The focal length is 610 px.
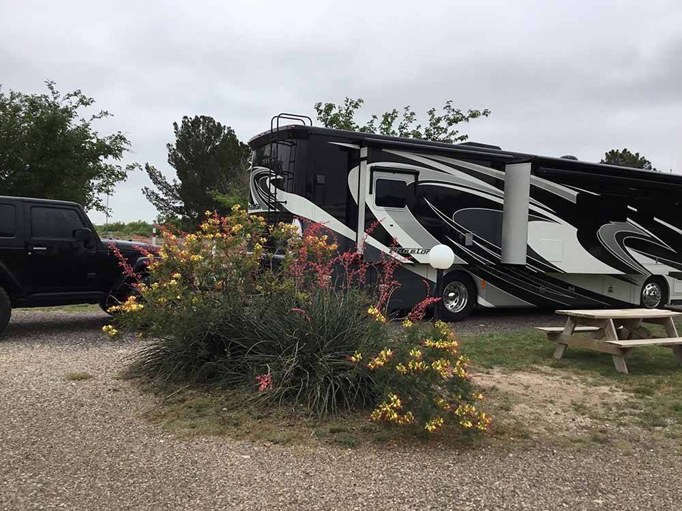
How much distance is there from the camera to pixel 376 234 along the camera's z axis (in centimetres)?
950

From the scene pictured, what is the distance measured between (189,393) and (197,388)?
0.14 m

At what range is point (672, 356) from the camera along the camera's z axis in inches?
298

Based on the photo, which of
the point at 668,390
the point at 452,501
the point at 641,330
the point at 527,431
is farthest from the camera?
the point at 641,330

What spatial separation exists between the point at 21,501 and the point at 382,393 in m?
2.30

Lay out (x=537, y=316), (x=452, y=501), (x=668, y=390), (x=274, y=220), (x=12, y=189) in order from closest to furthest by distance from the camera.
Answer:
1. (x=452, y=501)
2. (x=668, y=390)
3. (x=274, y=220)
4. (x=537, y=316)
5. (x=12, y=189)

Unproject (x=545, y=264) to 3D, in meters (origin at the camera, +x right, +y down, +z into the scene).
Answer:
(3.67, 0.15, 10.89)

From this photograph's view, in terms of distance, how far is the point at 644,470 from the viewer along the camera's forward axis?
3.83m

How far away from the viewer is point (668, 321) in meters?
7.32

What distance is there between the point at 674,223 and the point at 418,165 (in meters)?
6.21

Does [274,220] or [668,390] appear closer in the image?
[668,390]

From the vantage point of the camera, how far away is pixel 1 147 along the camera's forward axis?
15.9 metres

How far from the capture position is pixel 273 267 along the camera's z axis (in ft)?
19.3

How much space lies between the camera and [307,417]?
15.0ft

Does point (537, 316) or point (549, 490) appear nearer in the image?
point (549, 490)

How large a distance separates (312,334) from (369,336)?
473mm

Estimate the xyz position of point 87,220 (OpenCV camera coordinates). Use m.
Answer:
(-3.54, -0.49, 8.48)

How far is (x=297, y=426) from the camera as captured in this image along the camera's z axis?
175 inches

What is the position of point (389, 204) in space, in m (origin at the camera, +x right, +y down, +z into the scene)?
(0.77, -0.82, 9.73)

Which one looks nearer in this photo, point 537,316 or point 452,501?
point 452,501

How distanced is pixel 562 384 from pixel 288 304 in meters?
2.81

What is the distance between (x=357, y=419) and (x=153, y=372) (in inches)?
85.2

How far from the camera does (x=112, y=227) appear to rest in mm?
43000
